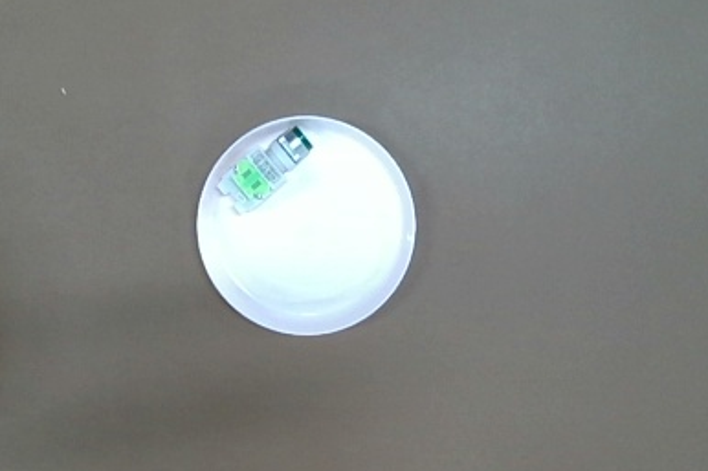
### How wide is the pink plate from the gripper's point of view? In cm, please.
18.6 cm

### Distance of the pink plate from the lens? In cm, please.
61.8 cm

